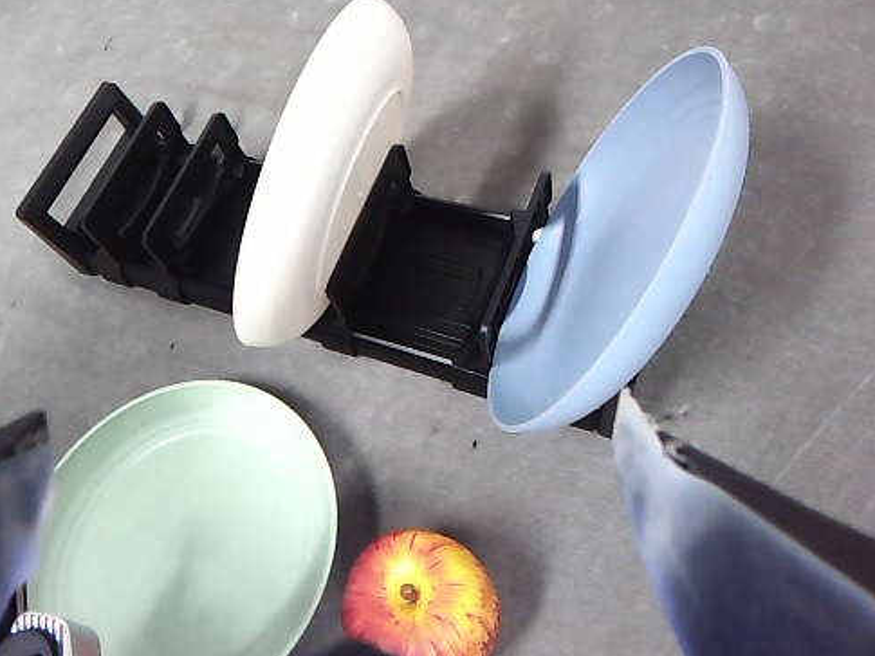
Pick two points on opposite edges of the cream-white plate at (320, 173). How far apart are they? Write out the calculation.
True span ≈ 17.6 cm
Edge pixels: (245, 345), (393, 8)
Apparent span = √((393 − 245)² + (345 − 8)²) = 368 px
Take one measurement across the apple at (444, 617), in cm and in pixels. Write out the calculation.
True span ≈ 7.2 cm
Edge pixels: (361, 557), (492, 652)
Apparent span = √((492 − 361)² + (652 − 557)²) = 162 px
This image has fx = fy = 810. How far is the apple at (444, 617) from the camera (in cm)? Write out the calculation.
Distance from the camera = focal length × true span / apparent span = 810 × 7.2 / 162 = 36.0 cm
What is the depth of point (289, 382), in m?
0.512
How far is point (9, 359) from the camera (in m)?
0.583
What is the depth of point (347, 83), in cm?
35.2
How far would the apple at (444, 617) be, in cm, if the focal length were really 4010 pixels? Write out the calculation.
Distance from the camera = focal length × true span / apparent span = 4010 × 7.2 / 162 = 178.2 cm
